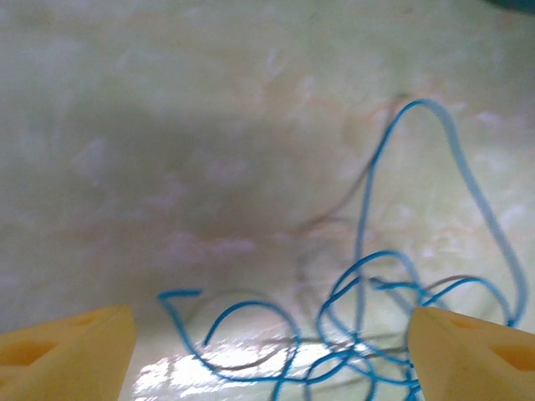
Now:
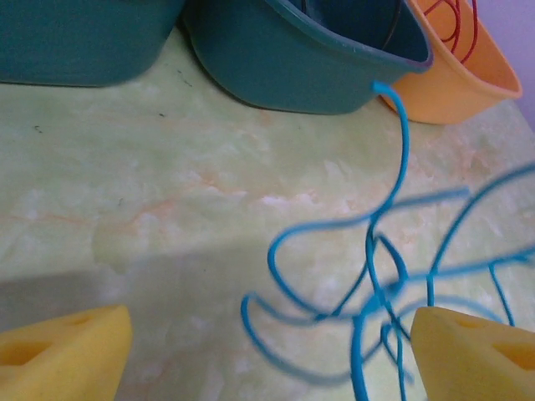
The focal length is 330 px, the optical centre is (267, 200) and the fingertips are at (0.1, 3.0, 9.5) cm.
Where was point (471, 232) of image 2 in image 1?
out of view
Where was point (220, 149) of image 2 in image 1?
[453, 54]
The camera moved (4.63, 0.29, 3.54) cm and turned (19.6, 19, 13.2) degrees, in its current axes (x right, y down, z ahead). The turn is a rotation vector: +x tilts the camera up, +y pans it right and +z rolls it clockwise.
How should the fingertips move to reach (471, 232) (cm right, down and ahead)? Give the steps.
Same point in image 1: out of view, so can't triangulate
Depth by eye ~ 27.8 cm
Right of the camera ~ 17.4 cm
Down from the camera ~ 2.8 cm
From the fingertips = (right, down, depth) - fingertips = (17.4, 2.8, 27.8) - (0.1, 3.0, 9.5) = (17.3, -0.2, 18.3) cm
Between the fingers? no
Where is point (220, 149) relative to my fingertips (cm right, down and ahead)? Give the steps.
Same point in image 1: (453, 54)
Lens distortion: small
Without the rotation = (453, 54) rotated by (-19.6, -19, -13.2) degrees = (299, 163)
Disparity in x = 299 - 220 = 79 px
Pixels from centre = 299 - 267 = 32 px
Depth = (focal length * move right - pixels from centre * move ahead) / disparity = (330 * 4.63 - 32 * 3.54) / 79 = (1527.9 - 113.28) / 79 = 1414.62 / 79 = 17.9 cm
Right of the camera = (x - centre x) * depth / focal length = (220 - 267) * 17.9 / 330 = -2.5 cm
Down from the camera = (y - centre y) * depth / focal length = (149 - 200) * 17.9 / 330 = -2.8 cm
From the fingertips = (right, down, depth) - fingertips = (-2.5, -2.8, 17.9) - (0.1, 3.0, 9.5) = (-2.6, -5.8, 8.4) cm
Between the fingers? no
